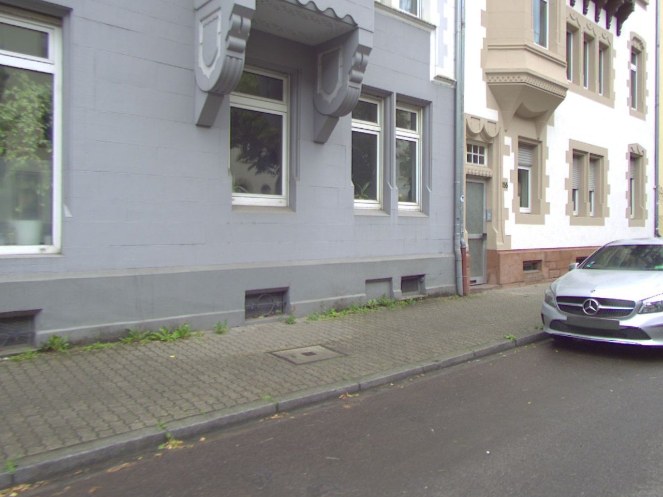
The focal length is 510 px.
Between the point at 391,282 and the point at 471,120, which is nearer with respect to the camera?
the point at 391,282

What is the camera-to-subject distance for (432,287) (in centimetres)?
983

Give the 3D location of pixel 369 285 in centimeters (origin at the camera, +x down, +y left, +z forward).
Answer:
(60, -64, 880)

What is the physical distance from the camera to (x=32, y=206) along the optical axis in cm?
566

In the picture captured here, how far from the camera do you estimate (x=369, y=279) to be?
28.7 feet

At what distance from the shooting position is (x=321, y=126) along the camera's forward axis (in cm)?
776

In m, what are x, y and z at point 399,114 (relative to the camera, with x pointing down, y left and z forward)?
(-2.82, -1.48, 11.13)

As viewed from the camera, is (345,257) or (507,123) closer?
(345,257)

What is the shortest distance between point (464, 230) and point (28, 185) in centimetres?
790

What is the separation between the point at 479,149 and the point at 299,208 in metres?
5.43

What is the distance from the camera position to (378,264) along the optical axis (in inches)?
349

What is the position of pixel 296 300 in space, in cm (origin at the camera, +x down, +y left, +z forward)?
(75, 52, 770)

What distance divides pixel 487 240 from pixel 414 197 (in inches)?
96.9

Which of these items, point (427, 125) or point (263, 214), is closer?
point (263, 214)

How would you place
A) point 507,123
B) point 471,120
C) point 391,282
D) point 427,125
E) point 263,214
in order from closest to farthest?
point 263,214 < point 391,282 < point 427,125 < point 471,120 < point 507,123

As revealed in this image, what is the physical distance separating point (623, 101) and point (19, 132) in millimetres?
16551

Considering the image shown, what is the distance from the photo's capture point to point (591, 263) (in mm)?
7913

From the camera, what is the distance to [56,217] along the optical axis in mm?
5799

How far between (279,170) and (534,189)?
25.0ft

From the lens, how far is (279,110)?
776cm

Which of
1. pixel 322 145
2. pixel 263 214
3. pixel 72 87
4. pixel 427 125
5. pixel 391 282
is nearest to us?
pixel 72 87

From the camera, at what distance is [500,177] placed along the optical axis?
11.5 meters

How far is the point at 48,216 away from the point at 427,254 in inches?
255
